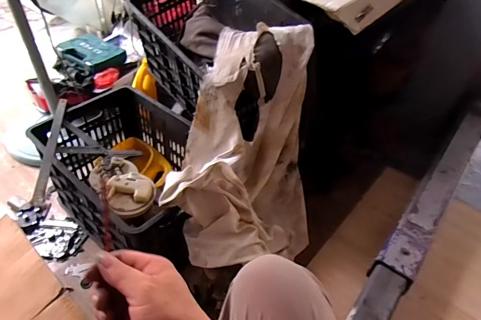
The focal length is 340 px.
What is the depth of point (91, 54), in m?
1.527
